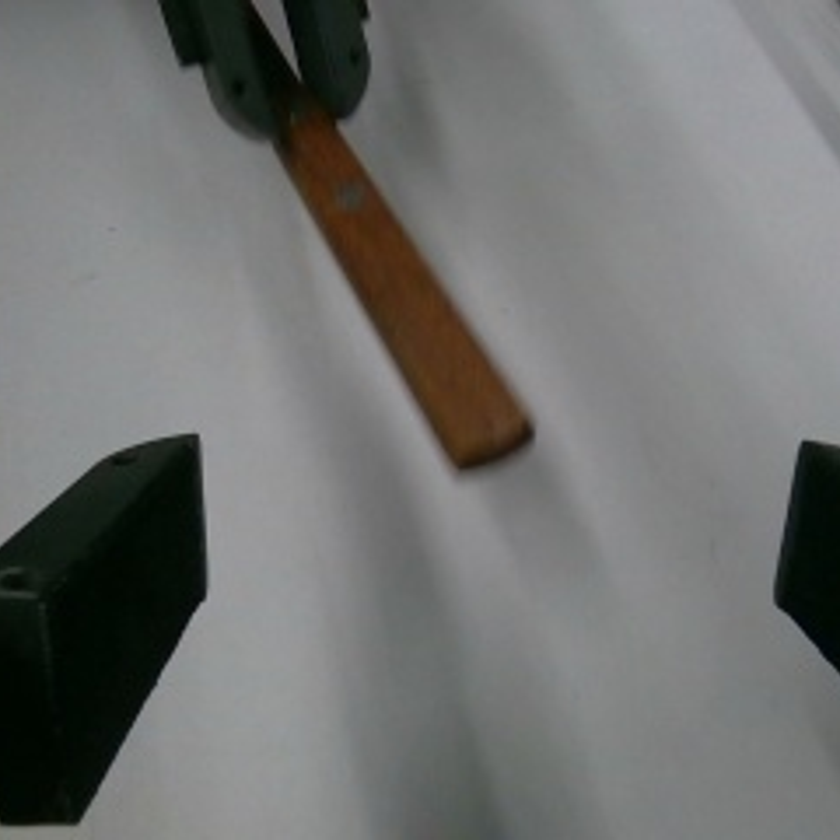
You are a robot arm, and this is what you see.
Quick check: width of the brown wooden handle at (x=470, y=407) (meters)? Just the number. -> 0.014
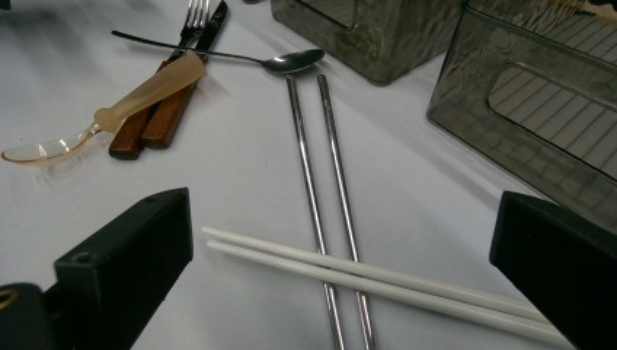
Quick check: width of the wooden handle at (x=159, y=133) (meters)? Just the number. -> 0.016
